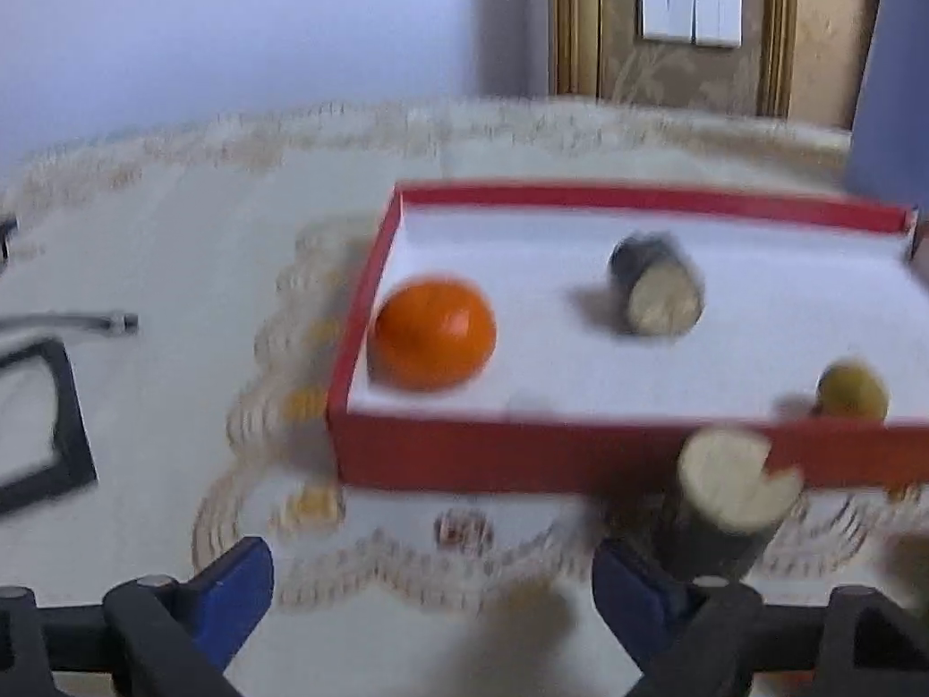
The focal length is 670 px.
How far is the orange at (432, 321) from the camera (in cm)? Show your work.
Actual size ≈ 4.1 cm
Edges: (432, 277), (432, 392)
Apparent size = 392 - 277 = 115 px
Distance = focal length · actual size / apparent size = 670 · 4.1 / 115 = 23.9 cm
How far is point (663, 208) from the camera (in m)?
0.325
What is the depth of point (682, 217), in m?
0.325
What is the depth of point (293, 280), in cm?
32.5
